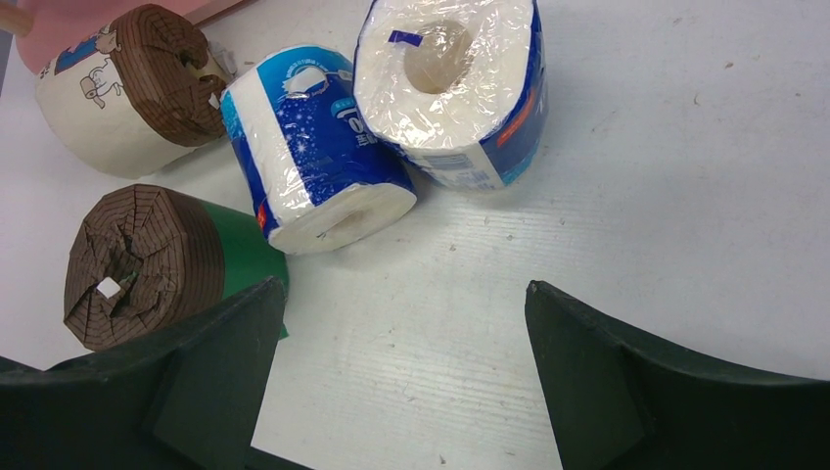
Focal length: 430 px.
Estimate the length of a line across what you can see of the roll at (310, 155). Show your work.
True size ≈ 14.1 cm
Opposite edges: (263, 60), (353, 241)
Size in the image = sqrt((353 - 263)^2 + (241 - 60)^2) = 202 px
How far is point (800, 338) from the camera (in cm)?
24.8
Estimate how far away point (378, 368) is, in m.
0.334
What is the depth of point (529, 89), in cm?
21.0
